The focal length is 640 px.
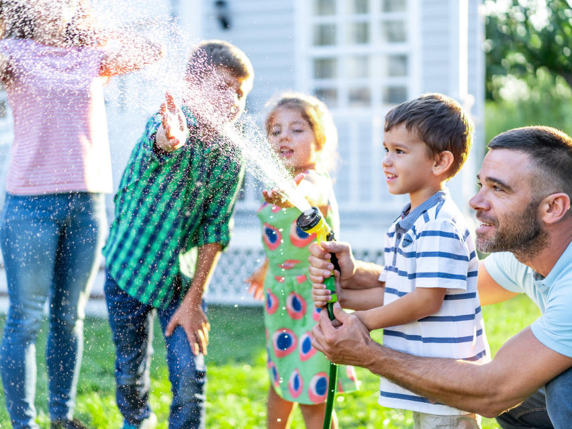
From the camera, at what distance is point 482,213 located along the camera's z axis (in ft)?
6.61

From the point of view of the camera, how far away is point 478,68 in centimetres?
863

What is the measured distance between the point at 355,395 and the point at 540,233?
1.92 m

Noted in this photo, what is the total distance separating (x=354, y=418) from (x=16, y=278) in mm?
1760

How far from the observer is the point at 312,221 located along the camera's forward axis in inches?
74.9

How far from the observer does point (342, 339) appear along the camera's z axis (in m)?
1.96

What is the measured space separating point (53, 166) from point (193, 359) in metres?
0.89

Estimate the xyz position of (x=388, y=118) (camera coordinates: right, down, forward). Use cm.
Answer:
(33, -31, 209)

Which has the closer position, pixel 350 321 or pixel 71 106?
pixel 350 321

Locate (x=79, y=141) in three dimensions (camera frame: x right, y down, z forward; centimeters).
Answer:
(-79, -28, 247)

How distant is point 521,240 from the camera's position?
1974mm

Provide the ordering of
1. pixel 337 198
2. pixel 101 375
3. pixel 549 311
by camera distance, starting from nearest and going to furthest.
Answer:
pixel 549 311
pixel 101 375
pixel 337 198

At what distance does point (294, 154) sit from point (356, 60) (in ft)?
21.0

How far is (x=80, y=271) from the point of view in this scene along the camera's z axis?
2.58 m

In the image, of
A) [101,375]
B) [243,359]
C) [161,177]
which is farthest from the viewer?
[243,359]

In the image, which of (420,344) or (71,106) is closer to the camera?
(420,344)

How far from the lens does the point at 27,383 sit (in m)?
2.47

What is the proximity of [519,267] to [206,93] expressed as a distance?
4.33 ft

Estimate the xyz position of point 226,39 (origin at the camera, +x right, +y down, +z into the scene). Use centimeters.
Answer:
(-73, -217, 795)

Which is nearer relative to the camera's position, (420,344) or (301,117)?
(420,344)

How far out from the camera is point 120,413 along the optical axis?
9.12 feet

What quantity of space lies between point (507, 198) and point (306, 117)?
90 cm

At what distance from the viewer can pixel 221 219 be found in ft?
7.94
